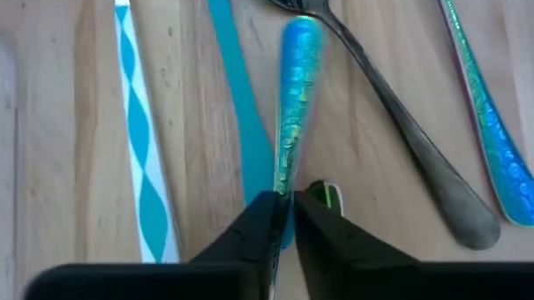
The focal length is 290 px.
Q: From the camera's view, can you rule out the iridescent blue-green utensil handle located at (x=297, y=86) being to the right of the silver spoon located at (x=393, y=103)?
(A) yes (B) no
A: A
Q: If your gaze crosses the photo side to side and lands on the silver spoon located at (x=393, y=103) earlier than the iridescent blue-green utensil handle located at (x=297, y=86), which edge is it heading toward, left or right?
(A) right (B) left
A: B
